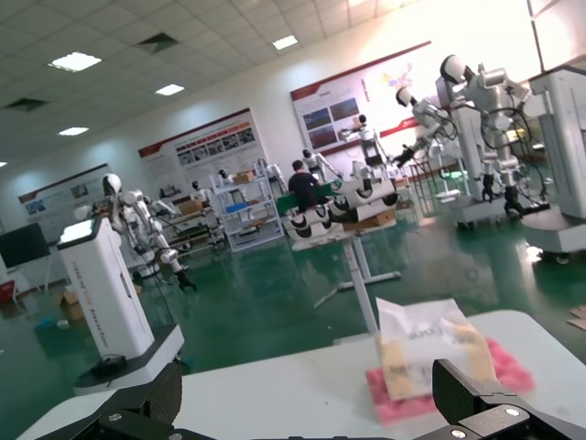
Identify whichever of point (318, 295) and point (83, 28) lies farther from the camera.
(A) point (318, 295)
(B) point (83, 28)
B
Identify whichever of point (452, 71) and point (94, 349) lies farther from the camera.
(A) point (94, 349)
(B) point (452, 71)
A
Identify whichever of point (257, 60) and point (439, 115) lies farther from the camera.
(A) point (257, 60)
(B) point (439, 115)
A
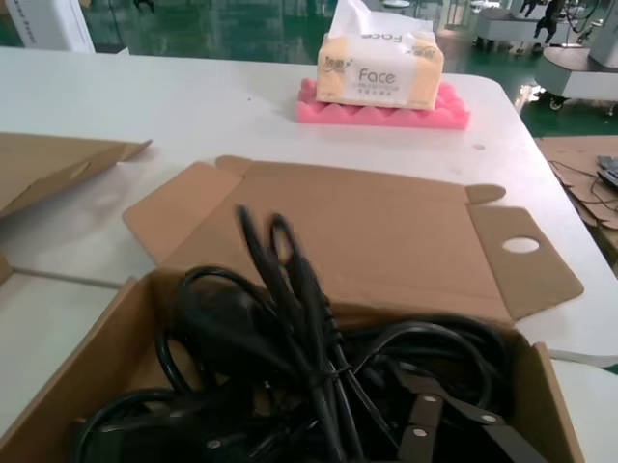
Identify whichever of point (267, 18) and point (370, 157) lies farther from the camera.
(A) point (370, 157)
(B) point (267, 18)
B
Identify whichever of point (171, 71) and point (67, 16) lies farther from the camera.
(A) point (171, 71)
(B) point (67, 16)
B
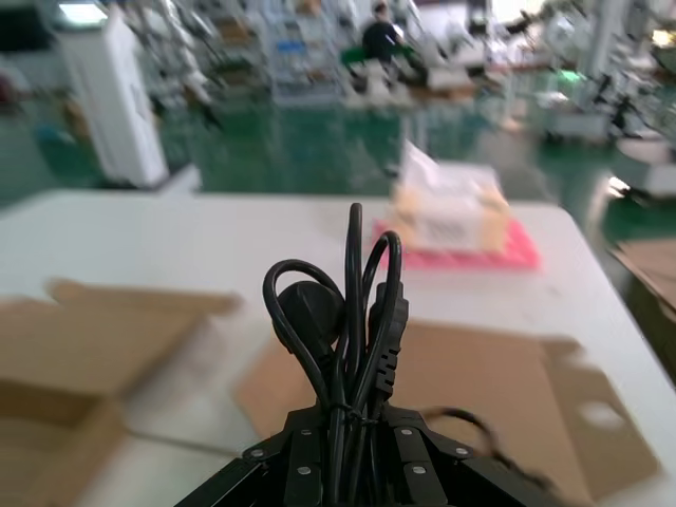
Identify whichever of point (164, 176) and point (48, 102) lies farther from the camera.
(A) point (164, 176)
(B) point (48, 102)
B
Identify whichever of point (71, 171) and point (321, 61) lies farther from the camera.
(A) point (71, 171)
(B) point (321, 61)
B
